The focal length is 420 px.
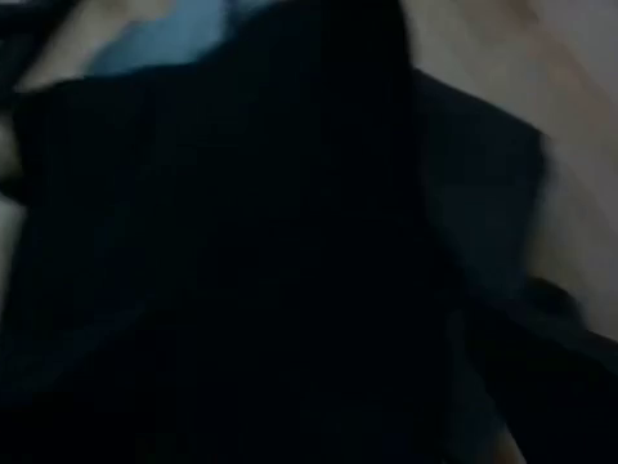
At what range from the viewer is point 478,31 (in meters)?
0.22

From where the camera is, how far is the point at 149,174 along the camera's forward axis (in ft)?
0.64

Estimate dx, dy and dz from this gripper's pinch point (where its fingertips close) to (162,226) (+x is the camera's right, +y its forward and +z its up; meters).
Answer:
(-0.071, 0.079, 0.022)

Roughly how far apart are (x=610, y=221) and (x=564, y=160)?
0.03 meters

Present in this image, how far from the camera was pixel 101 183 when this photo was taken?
0.656 ft

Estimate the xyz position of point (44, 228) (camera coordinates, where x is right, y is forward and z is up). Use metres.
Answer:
(-0.135, 0.202, 0.002)

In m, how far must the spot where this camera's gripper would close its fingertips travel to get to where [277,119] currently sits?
0.10

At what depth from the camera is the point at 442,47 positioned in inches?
8.91

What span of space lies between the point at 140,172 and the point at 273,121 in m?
0.07

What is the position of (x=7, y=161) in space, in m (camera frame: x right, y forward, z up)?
(-0.157, 0.205, 0.037)

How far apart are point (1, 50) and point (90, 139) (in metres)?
0.41

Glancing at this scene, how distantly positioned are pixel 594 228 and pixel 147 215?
0.637ft

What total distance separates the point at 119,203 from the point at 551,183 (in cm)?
19.9

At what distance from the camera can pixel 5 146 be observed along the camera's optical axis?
208 millimetres

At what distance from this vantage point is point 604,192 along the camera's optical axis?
18.0 cm

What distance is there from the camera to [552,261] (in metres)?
0.18

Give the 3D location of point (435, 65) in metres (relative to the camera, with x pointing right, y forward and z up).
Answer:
(0.067, 0.227, 0.089)

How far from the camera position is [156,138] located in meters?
0.20

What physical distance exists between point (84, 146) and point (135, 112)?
32 millimetres

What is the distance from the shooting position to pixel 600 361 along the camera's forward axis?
7.2 cm

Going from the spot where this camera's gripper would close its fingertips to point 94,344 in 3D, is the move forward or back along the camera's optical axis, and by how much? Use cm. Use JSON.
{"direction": "back", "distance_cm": 3.8}

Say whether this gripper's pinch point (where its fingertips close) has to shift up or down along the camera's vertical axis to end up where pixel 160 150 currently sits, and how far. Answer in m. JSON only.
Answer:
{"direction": "up", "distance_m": 0.058}
